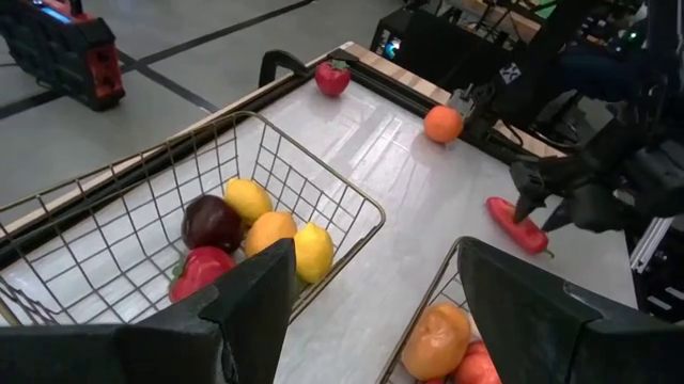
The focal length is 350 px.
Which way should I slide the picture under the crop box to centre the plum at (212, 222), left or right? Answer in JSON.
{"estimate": "right"}
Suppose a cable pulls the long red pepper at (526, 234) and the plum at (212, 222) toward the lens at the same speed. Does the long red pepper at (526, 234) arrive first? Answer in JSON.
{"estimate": "no"}
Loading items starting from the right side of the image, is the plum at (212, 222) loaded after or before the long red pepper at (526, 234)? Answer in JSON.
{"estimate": "after"}
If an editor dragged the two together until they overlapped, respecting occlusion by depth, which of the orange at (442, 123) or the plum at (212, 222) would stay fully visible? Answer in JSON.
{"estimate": "the plum"}
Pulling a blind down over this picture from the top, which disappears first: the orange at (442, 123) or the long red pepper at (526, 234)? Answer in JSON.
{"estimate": "the orange"}
